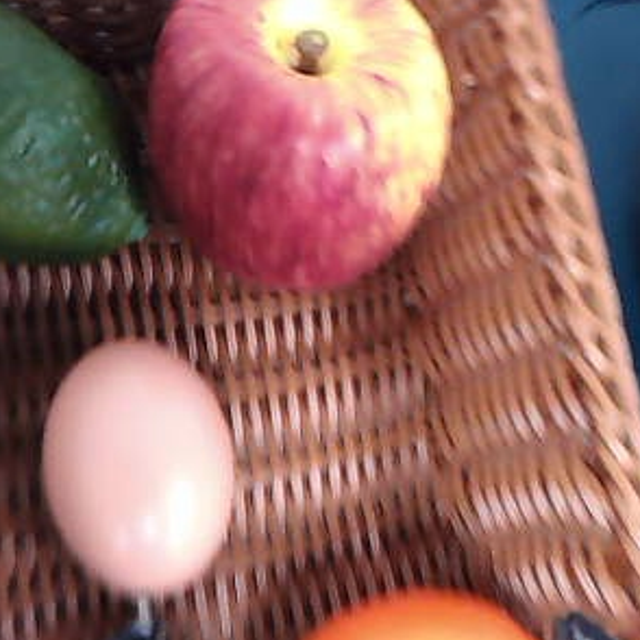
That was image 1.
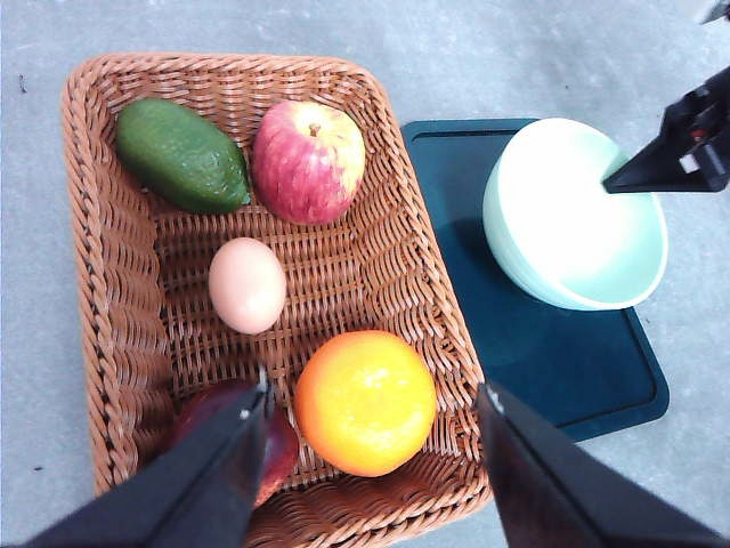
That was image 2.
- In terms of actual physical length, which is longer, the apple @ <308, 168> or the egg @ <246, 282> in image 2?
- the apple
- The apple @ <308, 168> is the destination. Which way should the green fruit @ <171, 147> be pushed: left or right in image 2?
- right
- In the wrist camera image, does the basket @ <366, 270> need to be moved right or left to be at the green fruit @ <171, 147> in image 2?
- left
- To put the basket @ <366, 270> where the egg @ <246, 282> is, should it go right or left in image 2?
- left
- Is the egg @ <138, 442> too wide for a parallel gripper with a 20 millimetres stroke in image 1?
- yes
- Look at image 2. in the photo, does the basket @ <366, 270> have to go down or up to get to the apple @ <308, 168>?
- up
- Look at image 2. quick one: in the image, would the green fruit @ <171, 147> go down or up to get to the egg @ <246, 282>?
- down
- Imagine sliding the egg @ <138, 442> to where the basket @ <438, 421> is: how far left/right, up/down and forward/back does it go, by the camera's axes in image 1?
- right: 71 millimetres / up: 4 millimetres / forward: 53 millimetres
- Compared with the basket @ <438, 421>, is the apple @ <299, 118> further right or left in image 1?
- left
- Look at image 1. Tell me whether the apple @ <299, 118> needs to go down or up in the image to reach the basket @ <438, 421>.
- down
